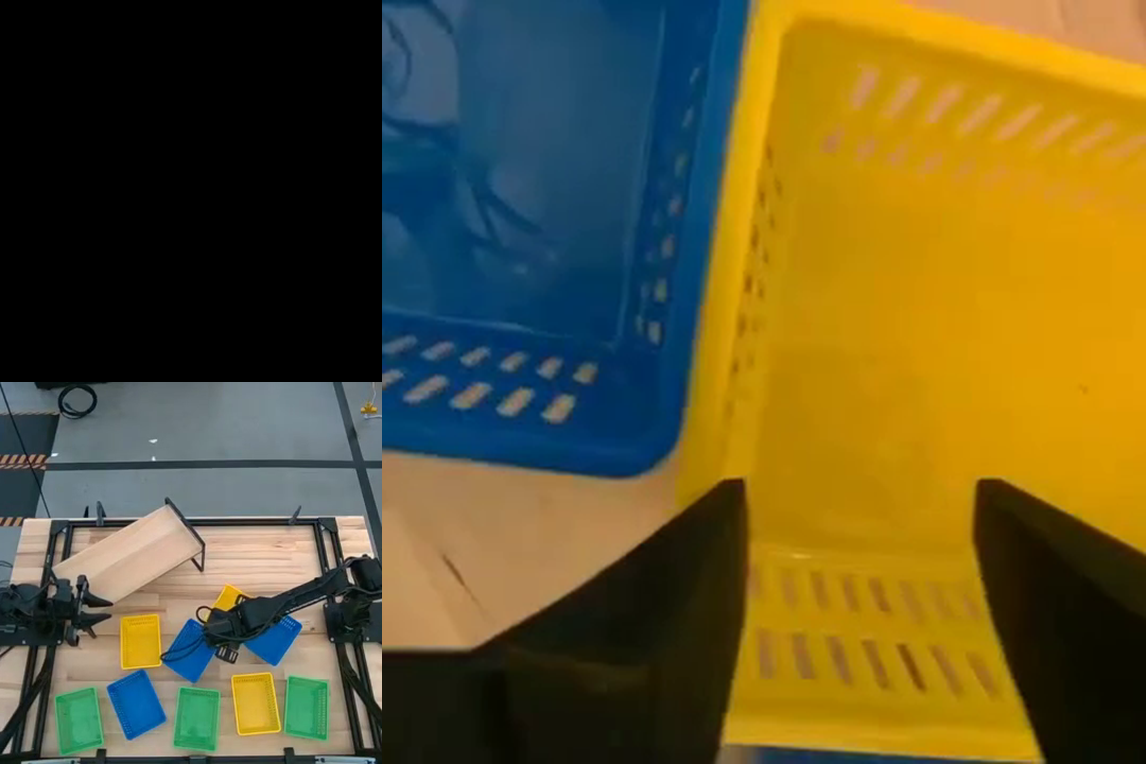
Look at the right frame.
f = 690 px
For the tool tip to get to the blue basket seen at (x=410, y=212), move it 94 millimetres to the left, 39 millimetres up and 51 millimetres forward.
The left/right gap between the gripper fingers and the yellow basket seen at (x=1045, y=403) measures 49 millimetres to the right.
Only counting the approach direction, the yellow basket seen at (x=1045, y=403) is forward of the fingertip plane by 63 millimetres.
